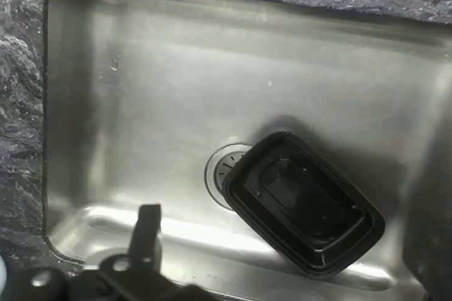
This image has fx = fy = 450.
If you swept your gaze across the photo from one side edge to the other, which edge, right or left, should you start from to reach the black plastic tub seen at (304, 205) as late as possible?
Left.

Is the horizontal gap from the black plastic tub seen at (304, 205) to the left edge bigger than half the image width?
Yes.

